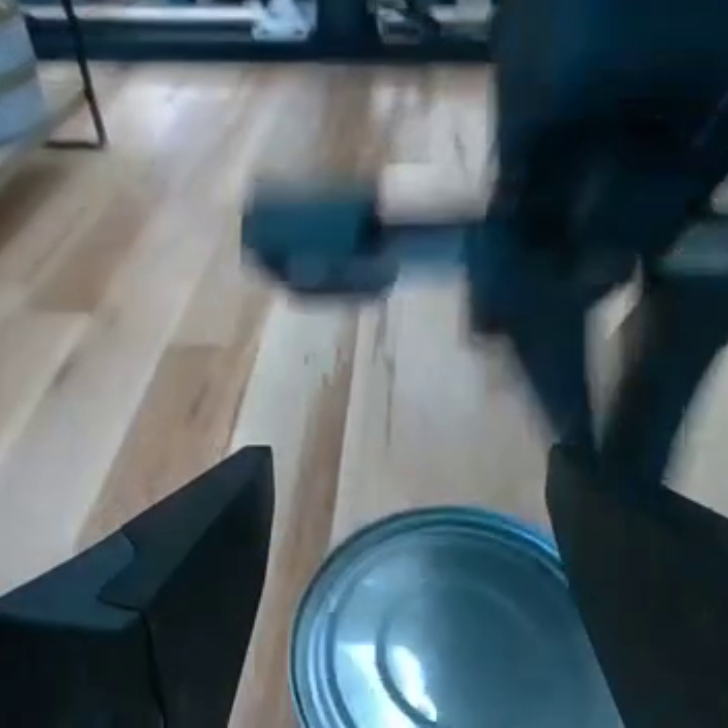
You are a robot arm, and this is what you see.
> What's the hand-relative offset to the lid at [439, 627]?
right by 1.4 cm, down by 8.5 cm, forward by 6.2 cm
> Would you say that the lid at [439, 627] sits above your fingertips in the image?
no
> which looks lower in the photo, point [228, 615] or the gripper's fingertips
point [228, 615]
